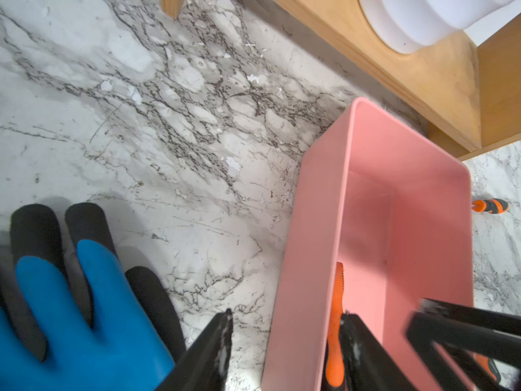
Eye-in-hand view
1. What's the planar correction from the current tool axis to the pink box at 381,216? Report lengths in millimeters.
114 mm right and 46 mm down
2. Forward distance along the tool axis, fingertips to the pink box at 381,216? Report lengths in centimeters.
~15.9 cm
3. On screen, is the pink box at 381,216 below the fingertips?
no
